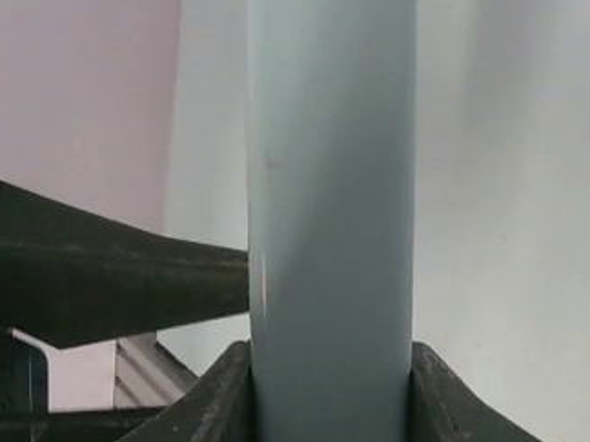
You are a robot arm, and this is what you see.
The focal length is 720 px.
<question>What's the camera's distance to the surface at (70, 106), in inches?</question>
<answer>about 19.7 in</answer>
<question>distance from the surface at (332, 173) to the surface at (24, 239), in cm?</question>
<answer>about 7.1 cm</answer>
